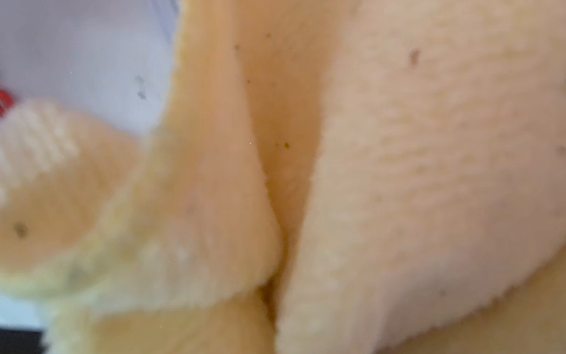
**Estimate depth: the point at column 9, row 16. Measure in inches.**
6.8 inches.

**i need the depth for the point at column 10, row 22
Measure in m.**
The depth is 0.174 metres.

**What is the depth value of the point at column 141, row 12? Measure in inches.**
I'd say 5.7 inches.

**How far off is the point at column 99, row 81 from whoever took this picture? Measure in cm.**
About 16.2 centimetres from the camera.

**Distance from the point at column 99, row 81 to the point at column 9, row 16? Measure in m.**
Close to 0.054 metres.

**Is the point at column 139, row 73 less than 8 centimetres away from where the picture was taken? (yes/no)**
No.

